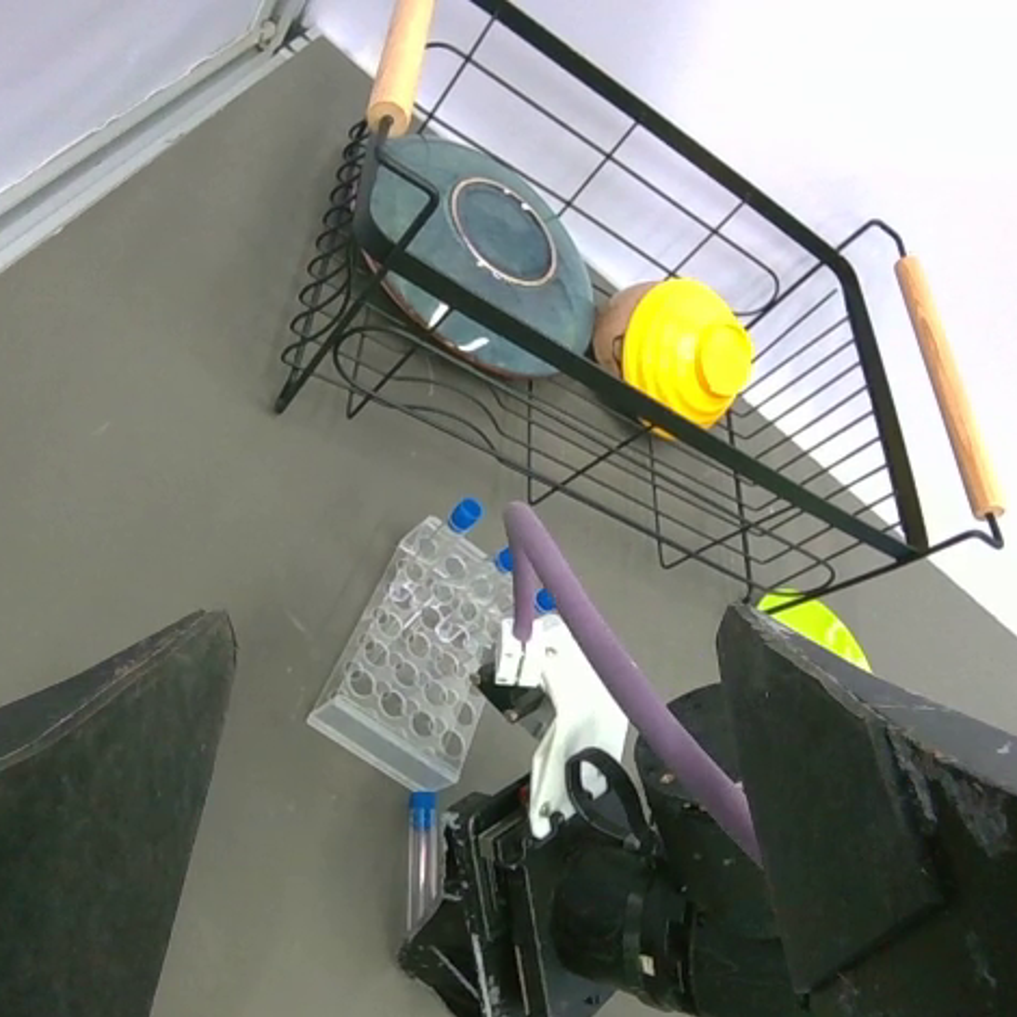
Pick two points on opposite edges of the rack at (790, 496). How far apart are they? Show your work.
Real size: about 48.7 cm
Edges: (336, 183), (979, 444)
Size in the image = sqrt((979 - 336)^2 + (444 - 183)^2) = 694 px
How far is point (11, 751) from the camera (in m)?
0.084
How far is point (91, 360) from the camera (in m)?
0.451
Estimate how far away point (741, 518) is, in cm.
65.9
